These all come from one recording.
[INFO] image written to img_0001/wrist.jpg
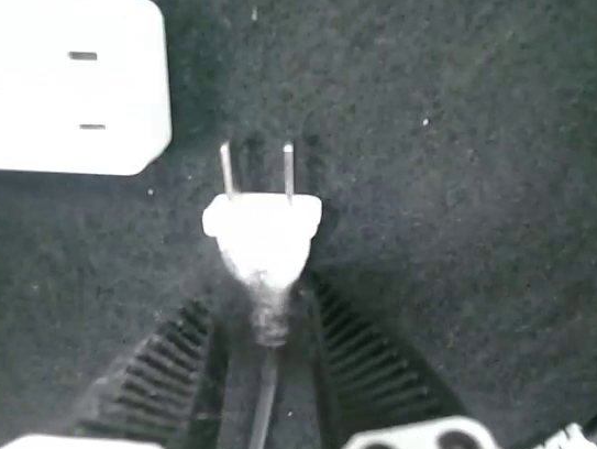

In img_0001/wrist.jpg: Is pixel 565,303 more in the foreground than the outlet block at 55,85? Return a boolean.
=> false
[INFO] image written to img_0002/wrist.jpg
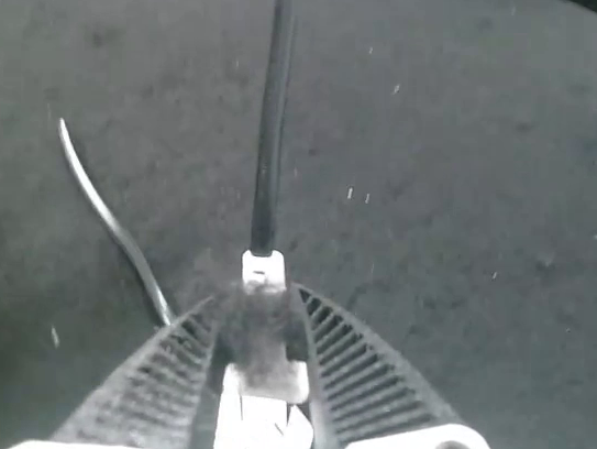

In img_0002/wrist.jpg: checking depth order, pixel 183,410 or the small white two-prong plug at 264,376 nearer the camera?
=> It's pixel 183,410.
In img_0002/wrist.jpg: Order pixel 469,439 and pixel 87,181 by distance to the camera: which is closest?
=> Pixel 469,439 is closer to the camera.
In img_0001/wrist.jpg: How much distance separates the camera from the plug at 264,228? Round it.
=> 11 centimetres.
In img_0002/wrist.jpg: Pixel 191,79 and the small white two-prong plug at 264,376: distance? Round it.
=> Close to 19 centimetres.
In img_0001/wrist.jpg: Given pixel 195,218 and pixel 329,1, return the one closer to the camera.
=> Pixel 329,1 is nearer the lens.
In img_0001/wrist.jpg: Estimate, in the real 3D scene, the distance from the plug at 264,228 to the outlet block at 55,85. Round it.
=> About 5 centimetres apart.
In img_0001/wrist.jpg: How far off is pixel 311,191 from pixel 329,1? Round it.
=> The distance is about 4 centimetres.
